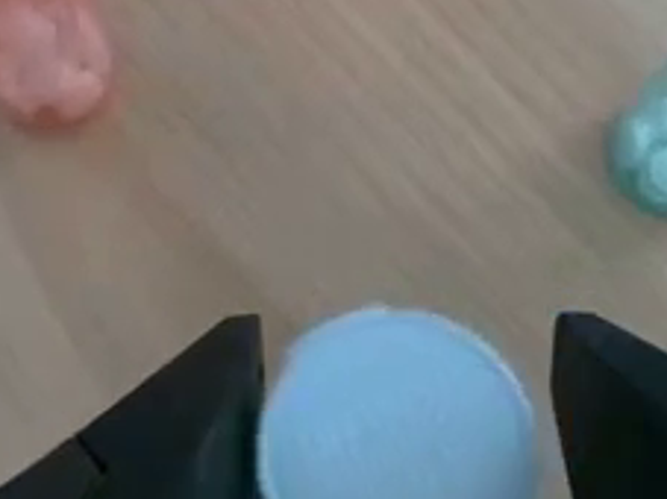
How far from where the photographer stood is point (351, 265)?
0.517 ft

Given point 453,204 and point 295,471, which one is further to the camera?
point 453,204

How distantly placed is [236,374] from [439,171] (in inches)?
3.22

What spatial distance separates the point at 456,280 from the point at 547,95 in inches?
1.50

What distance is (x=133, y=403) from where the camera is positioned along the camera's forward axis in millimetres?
82

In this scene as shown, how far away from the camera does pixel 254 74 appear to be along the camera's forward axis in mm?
164

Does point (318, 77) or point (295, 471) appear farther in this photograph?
point (318, 77)

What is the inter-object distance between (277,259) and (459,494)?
75mm

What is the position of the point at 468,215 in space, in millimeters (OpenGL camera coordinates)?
(23, 6, -161)

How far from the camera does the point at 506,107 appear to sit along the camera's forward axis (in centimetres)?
16.6

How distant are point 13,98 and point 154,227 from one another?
3.0cm

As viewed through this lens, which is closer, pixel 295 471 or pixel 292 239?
pixel 295 471

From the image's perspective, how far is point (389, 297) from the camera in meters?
0.16

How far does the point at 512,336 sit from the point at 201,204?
5.5cm

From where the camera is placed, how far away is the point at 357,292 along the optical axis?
0.514 feet

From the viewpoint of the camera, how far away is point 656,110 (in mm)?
152

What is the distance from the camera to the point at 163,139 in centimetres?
16.0

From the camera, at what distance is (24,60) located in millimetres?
143

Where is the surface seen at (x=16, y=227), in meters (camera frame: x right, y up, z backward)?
(-0.051, 0.004, -0.154)

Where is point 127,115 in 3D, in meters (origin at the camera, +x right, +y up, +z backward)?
(-0.035, 0.023, -0.161)
